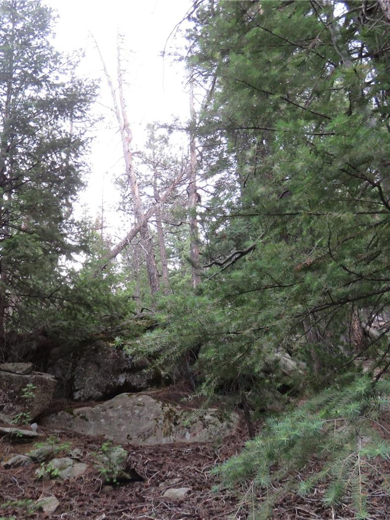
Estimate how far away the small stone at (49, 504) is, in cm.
490.2
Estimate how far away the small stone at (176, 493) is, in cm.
527.0
